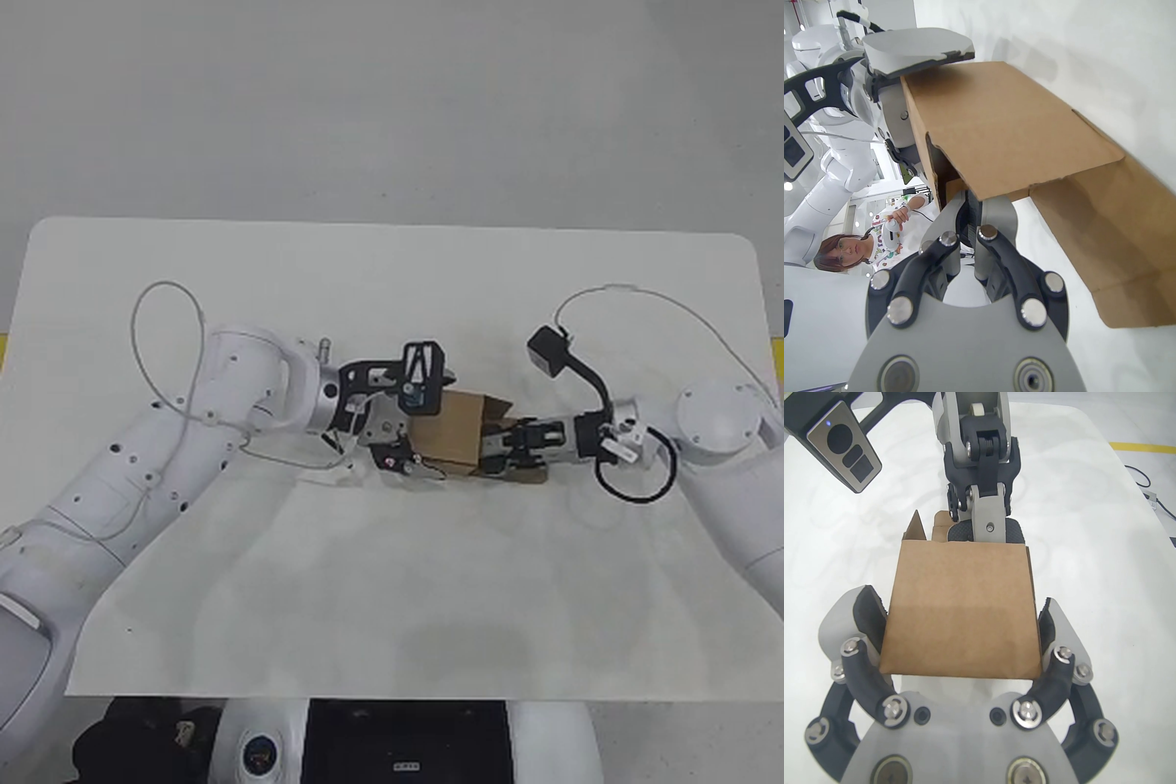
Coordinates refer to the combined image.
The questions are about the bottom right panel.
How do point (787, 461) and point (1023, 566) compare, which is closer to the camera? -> point (1023, 566)
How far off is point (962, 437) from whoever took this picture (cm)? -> 10.1 centimetres
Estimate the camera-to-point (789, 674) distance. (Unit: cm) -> 13.8 centimetres
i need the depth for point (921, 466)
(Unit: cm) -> 25.3 centimetres
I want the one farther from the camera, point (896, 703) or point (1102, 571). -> point (1102, 571)
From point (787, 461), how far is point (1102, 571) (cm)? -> 50.2 centimetres
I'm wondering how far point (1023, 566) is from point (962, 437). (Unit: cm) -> 8.4 centimetres
